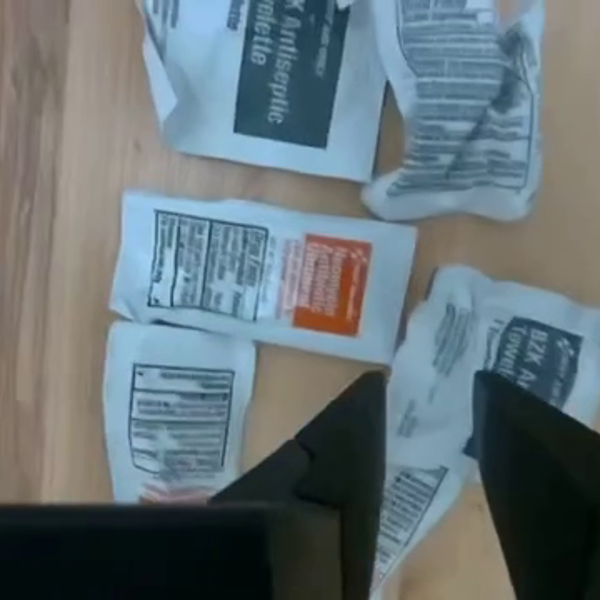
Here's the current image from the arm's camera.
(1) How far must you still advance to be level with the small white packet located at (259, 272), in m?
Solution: 0.015 m
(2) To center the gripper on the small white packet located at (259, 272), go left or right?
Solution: left
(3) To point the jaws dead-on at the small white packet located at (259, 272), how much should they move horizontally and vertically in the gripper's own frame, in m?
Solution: 0.037 m to the left and 0.022 m up
